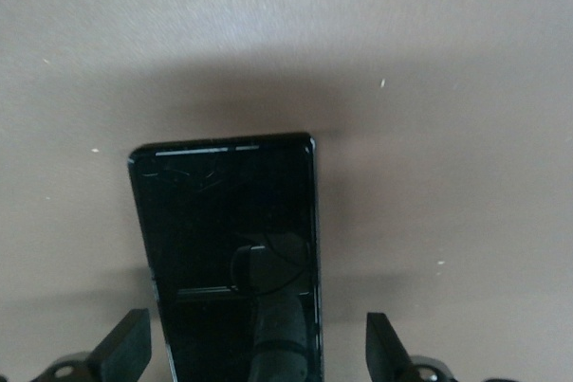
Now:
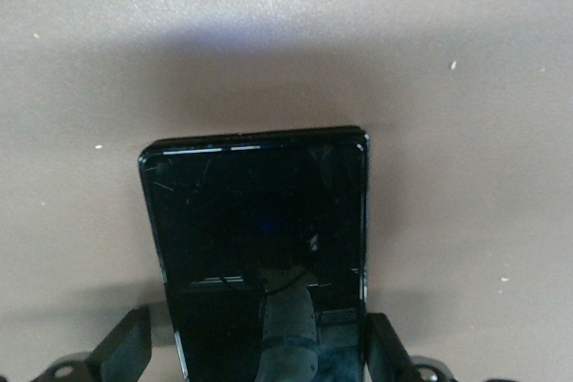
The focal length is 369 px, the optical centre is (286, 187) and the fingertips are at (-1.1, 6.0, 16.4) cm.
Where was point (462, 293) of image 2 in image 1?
[406, 275]
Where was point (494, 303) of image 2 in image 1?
[434, 284]
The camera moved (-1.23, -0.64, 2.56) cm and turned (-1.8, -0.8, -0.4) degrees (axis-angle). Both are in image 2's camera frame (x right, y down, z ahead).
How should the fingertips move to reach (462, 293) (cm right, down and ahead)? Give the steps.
In image 1: (406, 275)
Lens distortion: small
With the camera's turn undone = (406, 275) rotated by (1.8, 0.8, 0.4) degrees = (410, 264)
Parallax in x = 410 - 462 = -52 px
Pixels from centre = 410 - 286 = 124 px
Depth = (focal length * move right - pixels from centre * move ahead) / parallax = (369 * (-1.23) - 124 * 2.56) / (-52) = (-453.87 - 317.44) / (-52) = -771.31 / (-52) = 14.8 cm
Right of the camera = (x - centre x) * depth / focal length = (462 - 286) * 14.8 / 369 = 7.1 cm
Down from the camera = (y - centre y) * depth / focal length = (293 - 187) * 14.8 / 369 = 4.3 cm
Offset = (right, down, depth) - fingertips = (7.1, 4.3, 14.8) - (-1.1, 6.0, 16.4) = (8.2, -1.7, -1.6) cm
Between the fingers? no
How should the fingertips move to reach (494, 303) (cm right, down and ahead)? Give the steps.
In image 1: (434, 284)
Lens distortion: small
With the camera's turn undone = (434, 284) rotated by (1.8, 0.8, 0.4) degrees = (438, 273)
Parallax in x = 438 - 494 = -56 px
Pixels from centre = 438 - 286 = 152 px
Depth = (focal length * move right - pixels from centre * move ahead) / parallax = (369 * (-1.23) - 152 * 2.56) / (-56) = (-453.87 - 389.12) / (-56) = -842.99 / (-56) = 15.1 cm
Right of the camera: about 8.7 cm
Down from the camera: about 4.8 cm
Offset = (right, down, depth) - fingertips = (8.7, 4.8, 15.1) - (-1.1, 6.0, 16.4) = (9.8, -1.2, -1.3) cm
Between the fingers? no
